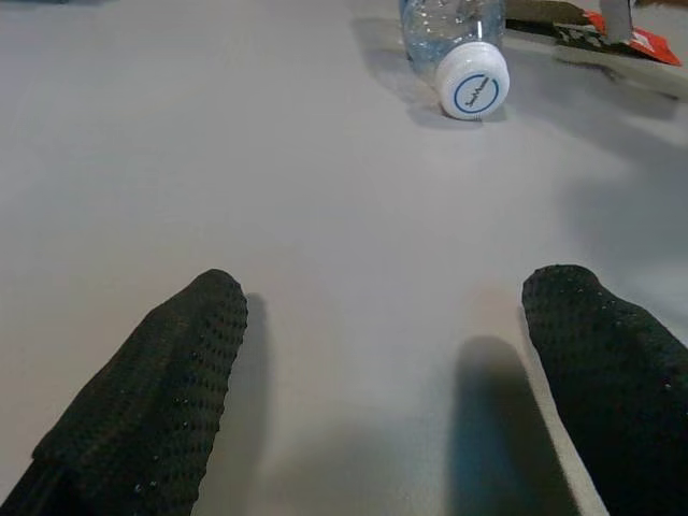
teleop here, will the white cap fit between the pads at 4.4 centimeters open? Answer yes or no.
Yes
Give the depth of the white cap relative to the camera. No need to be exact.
18 centimeters
